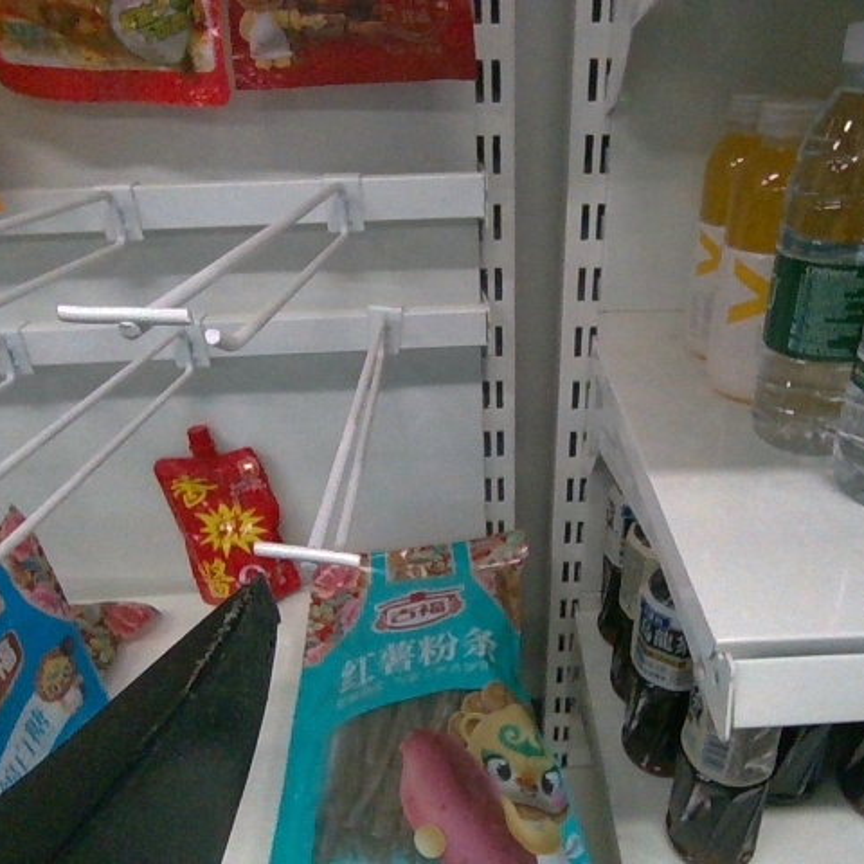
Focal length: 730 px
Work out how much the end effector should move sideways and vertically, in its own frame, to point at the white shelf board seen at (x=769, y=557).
right by 12.1 cm; down by 15.3 cm
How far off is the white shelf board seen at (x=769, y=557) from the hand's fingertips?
27.8 cm
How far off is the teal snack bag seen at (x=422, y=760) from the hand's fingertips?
41.5 cm
